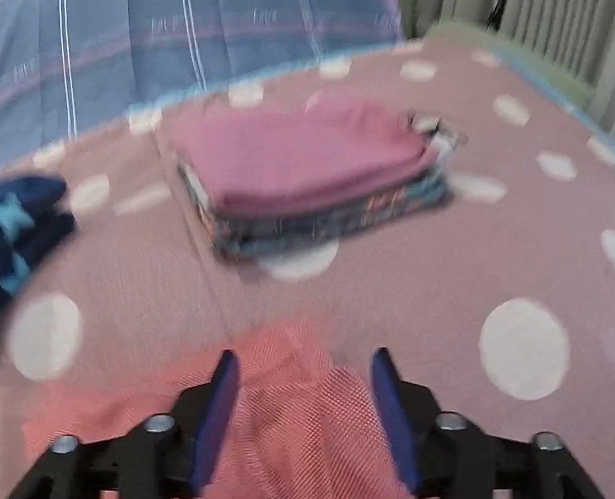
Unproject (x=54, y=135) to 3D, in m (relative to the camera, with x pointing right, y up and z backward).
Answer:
(-0.538, 0.255, -0.554)

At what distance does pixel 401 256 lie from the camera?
241 mm

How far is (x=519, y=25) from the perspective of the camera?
2.385 feet

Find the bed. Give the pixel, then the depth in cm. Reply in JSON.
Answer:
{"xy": [561, 255], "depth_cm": 23.7}

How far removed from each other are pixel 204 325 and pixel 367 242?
130mm

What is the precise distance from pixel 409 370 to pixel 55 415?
0.742ft

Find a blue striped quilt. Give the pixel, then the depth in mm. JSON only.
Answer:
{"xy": [179, 4], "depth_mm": 612}

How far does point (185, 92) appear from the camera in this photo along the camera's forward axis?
62.5 centimetres

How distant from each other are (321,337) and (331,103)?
9.92 inches

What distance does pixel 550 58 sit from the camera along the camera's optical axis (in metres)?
0.684

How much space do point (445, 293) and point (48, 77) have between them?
2.779ft

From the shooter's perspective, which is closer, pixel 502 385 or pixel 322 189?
pixel 502 385

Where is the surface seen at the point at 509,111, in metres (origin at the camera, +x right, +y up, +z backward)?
(0.345, 0.244, -0.480)

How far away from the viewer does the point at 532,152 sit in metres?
0.391

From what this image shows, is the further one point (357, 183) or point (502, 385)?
point (357, 183)

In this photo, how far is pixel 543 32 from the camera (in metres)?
0.665

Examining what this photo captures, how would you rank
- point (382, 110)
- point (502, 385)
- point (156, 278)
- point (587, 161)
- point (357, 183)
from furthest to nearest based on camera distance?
1. point (587, 161)
2. point (382, 110)
3. point (357, 183)
4. point (156, 278)
5. point (502, 385)

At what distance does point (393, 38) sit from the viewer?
0.849 m

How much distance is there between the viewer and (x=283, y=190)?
22.8cm
